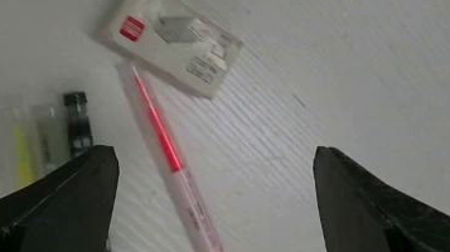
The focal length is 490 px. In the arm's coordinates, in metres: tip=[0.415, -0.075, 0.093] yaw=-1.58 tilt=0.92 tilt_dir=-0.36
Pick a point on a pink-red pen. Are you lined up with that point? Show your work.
Pink-red pen: pixel (185, 197)
Going straight down, the gripper lands at: (148, 131)
Gap right in the picture ≈ 0.017 m
Gap up in the picture ≈ -0.032 m
Picture right, in the arm's axes = (cos(yaw), sin(yaw)) = (cos(-1.58), sin(-1.58)) = (-0.009, -1.000)
Picture up, in the arm's axes = (-sin(yaw), cos(yaw)) = (1.000, -0.009)
Move = gap right · picture right + gap up · picture up = 0.017 · (-0.009, -1.000) + (-0.032) · (1.000, -0.009) = (-0.032, -0.017) m
Target = tip + move = (0.415, -0.075) + (-0.032, -0.017) = (0.383, -0.092) m
Distance to move = √((-0.032)² + (-0.017)²) = 0.036 m
Lined up (within 0.02 m)? 0.036 ≥ 0.02, so no
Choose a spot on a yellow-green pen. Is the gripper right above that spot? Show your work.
Yellow-green pen: pixel (22, 146)
Going straight down, the gripper lands at: (148, 131)
Gap right in the picture ≈ -0.053 m
Gap up in the picture ≈ -0.003 m
Picture right, in the arm's axes = (cos(yaw), sin(yaw)) = (cos(-1.58), sin(-1.58)) = (-0.009, -1.000)
Picture up, in the arm's axes = (-sin(yaw), cos(yaw)) = (1.000, -0.009)
Move = gap right · picture right + gap up · picture up = -0.053 · (-0.009, -1.000) + (-0.003) · (1.000, -0.009) = (-0.003, 0.053) m
Target = tip + move = (0.415, -0.075) + (-0.003, 0.053) = (0.412, -0.022) m
Distance to move = √((-0.003)² + 0.053²) = 0.053 m
Lined up (within 0.02 m)? 0.053 ≥ 0.02, so no
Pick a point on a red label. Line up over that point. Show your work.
Red label: pixel (131, 29)
Going straight down, the gripper lands at: (148, 131)
Gap right in the picture ≈ -0.010 m
Gap up in the picture ≈ 0.044 m
Picture right, in the arm's axes = (cos(yaw), sin(yaw)) = (cos(-1.58), sin(-1.58)) = (-0.009, -1.000)
Picture up, in the arm's axes = (-sin(yaw), cos(yaw)) = (1.000, -0.009)
Move = gap right · picture right + gap up · picture up = -0.010 · (-0.009, -1.000) + 0.044 · (1.000, -0.009) = (0.044, 0.010) m
Target = tip + move = (0.415, -0.075) + (0.044, 0.010) = (0.459, -0.065) m
Distance to move = √(0.044² + 0.010²) = 0.045 m
Lined up already (within 0.02 m)? 0.045 ≥ 0.02, so no
